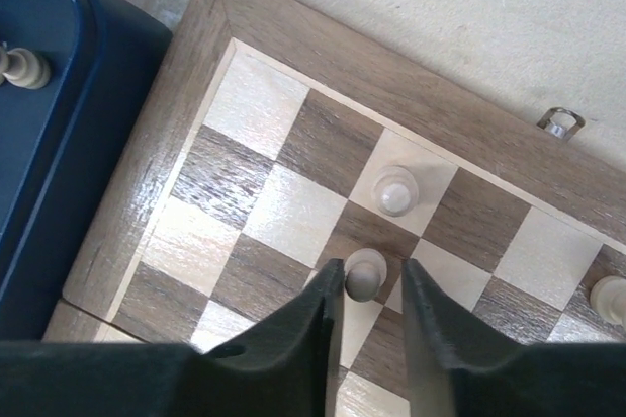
distance camera to the dark blue tray at pixel (39, 139): 13.1 cm
lateral gap to the dark blue tray at pixel (39, 139): Left 10.1 cm
